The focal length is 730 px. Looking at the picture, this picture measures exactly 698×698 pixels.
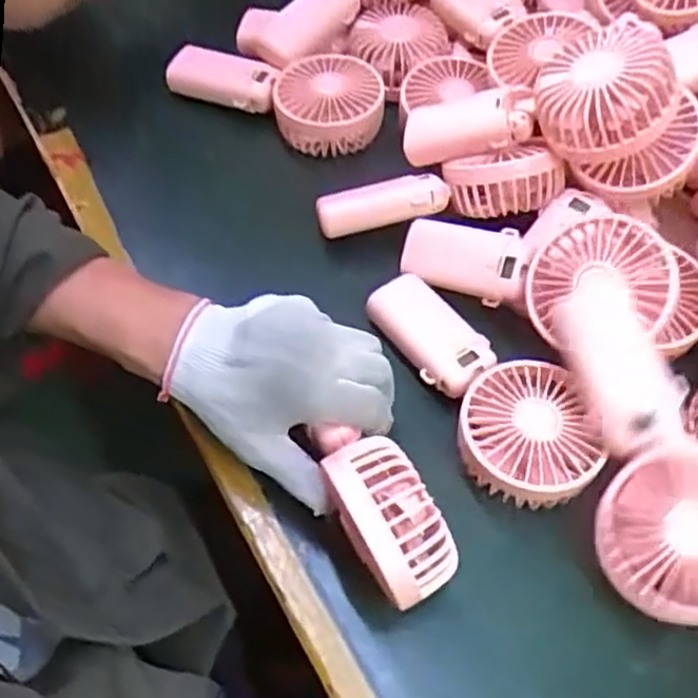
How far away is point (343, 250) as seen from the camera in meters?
0.543

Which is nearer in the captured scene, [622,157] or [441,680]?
[441,680]

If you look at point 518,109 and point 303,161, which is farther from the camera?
point 303,161

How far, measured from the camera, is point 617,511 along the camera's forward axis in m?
0.403

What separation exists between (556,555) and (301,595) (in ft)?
0.505

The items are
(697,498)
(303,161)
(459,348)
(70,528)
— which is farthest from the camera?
(303,161)

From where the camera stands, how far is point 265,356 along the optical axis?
1.322 feet

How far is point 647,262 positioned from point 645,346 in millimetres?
51

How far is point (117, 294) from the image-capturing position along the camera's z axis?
43.7cm

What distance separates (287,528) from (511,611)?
140 millimetres

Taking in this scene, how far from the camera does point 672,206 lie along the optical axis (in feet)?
1.843

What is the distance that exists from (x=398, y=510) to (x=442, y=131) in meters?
0.309

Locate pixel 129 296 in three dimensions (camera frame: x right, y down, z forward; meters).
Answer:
(-0.131, -0.031, 0.436)

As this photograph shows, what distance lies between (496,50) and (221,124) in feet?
0.786

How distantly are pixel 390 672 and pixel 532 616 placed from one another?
0.089 meters

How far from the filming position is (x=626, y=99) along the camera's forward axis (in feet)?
1.507

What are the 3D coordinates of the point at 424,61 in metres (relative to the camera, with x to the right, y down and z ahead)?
(0.064, -0.242, 0.618)

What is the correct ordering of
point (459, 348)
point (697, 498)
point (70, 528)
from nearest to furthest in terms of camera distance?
point (697, 498) < point (70, 528) < point (459, 348)

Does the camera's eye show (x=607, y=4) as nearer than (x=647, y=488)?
No

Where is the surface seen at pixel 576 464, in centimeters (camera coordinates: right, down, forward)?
(13.4, 6.8, 43.2)

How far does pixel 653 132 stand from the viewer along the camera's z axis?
458 millimetres

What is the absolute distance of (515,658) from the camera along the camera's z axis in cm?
41.2

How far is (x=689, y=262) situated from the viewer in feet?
1.638
